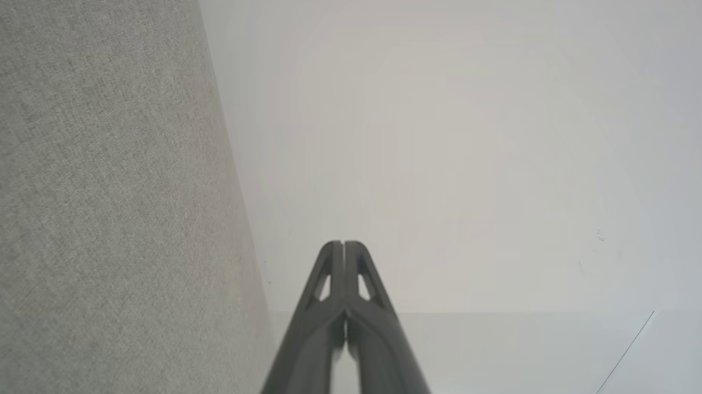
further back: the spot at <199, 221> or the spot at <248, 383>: The spot at <248, 383>.
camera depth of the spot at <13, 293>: 0.14 m.
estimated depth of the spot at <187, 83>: 0.30 m.
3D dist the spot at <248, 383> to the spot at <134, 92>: 0.34 m.
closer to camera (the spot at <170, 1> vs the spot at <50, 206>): The spot at <50, 206>.
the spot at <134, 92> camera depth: 0.22 m.
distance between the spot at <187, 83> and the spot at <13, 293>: 0.20 m.
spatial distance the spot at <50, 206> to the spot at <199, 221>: 0.15 m.
